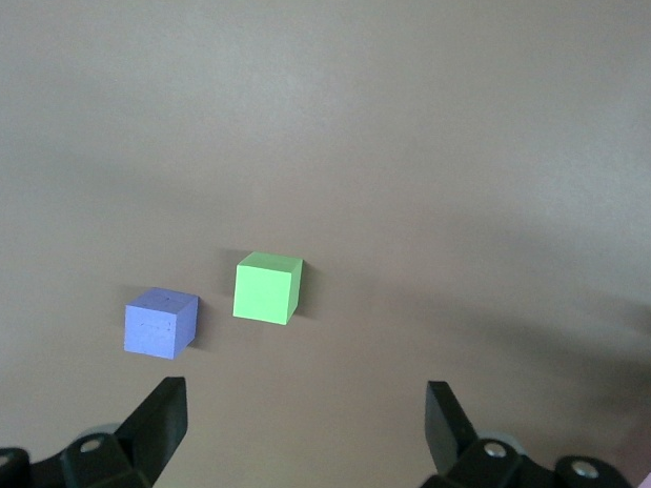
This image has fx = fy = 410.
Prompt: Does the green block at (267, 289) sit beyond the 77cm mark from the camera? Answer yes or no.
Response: No.

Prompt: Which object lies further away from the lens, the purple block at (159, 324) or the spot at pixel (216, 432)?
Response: spot at pixel (216, 432)

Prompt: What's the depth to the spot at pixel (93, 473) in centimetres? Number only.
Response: 9.3

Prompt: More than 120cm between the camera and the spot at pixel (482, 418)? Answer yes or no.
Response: No.

